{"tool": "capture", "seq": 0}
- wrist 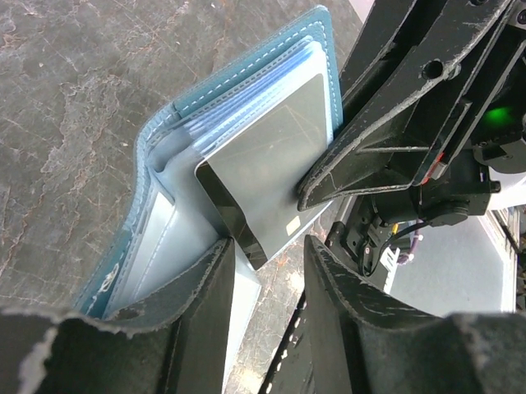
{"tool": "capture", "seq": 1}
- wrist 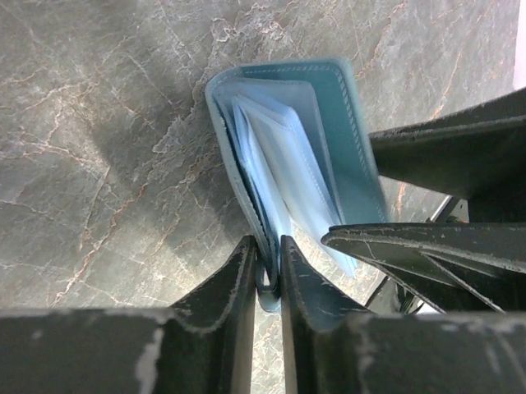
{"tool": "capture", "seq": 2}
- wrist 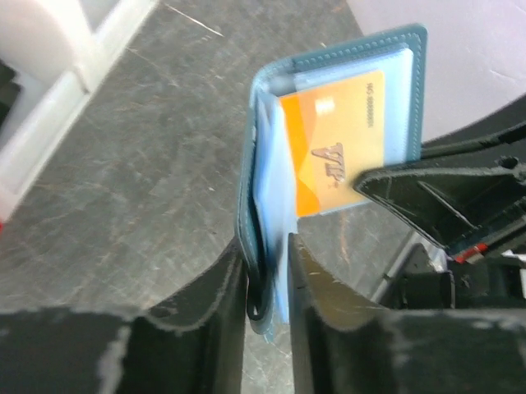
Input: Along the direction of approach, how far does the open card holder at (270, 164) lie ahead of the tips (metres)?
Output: 0.010 metres.
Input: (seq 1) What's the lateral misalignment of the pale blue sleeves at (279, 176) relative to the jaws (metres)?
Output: Right by 0.005 metres.
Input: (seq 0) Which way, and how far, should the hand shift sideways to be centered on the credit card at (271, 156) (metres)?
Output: Right by 0.002 metres.
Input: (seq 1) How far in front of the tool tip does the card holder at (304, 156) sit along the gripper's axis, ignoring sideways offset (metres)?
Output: 0.018 metres.
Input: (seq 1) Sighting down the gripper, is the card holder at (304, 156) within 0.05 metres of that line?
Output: Yes.
